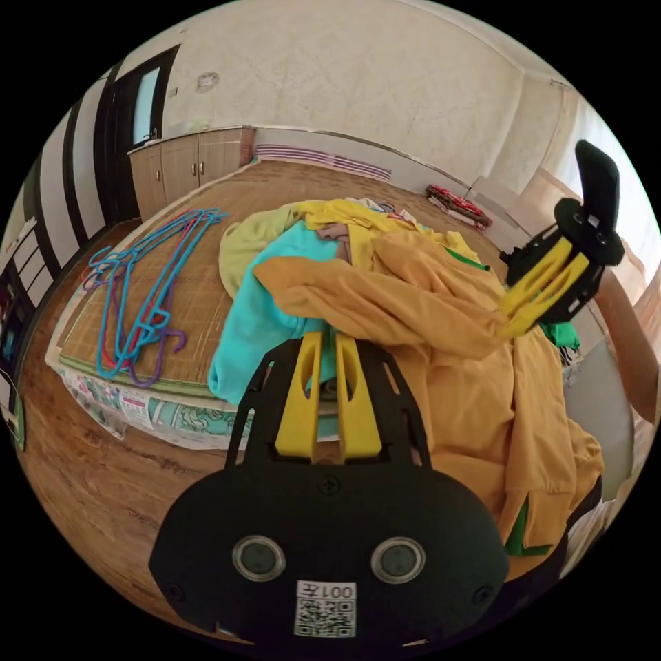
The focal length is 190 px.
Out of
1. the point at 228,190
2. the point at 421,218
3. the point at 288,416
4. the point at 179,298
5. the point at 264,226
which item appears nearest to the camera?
the point at 288,416

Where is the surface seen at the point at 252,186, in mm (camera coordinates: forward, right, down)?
(681, -373, -680)

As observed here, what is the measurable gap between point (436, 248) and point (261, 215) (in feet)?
1.266

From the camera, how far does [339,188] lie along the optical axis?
0.891 m

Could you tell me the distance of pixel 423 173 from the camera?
4.753ft

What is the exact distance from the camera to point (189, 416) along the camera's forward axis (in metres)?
0.162

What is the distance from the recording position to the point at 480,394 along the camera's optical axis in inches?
7.19

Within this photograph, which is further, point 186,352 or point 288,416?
point 186,352

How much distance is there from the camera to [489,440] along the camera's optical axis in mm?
159

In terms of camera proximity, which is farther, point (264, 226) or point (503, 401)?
point (264, 226)

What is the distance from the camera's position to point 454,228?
40.36 inches

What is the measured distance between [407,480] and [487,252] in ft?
4.719

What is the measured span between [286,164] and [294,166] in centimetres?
8.1

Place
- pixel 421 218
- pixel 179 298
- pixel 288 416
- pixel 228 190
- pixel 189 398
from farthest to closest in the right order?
pixel 421 218
pixel 228 190
pixel 179 298
pixel 189 398
pixel 288 416

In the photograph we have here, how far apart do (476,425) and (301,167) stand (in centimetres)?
180.9

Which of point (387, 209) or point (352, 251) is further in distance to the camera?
point (387, 209)

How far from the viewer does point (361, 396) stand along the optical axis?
80 millimetres

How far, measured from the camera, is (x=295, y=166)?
1.195 meters

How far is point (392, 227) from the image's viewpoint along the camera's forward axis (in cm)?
41.0

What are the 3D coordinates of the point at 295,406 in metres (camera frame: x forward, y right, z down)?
(0.076, -0.016, 0.029)

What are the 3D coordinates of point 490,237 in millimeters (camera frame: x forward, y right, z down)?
(1366, 1504, -944)

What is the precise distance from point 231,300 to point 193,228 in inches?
10.76

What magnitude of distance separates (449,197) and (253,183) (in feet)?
5.253
